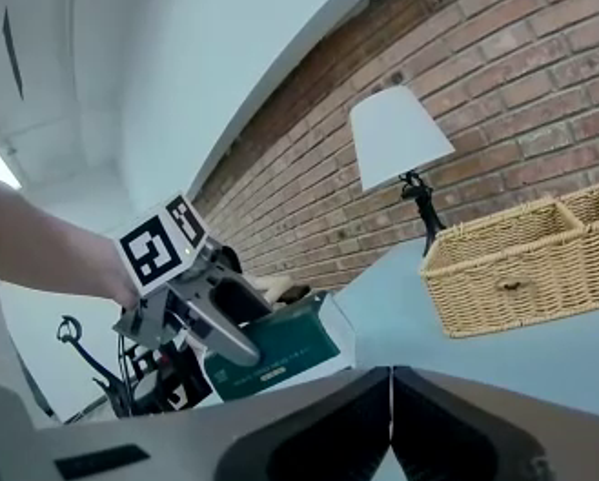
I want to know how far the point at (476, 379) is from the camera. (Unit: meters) 0.195m
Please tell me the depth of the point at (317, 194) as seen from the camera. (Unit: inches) 41.5in
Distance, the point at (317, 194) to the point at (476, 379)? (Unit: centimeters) 91.6cm
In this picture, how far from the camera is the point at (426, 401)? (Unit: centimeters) 7.3cm
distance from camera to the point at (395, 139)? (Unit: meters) 0.477m
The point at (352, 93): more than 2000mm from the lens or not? no
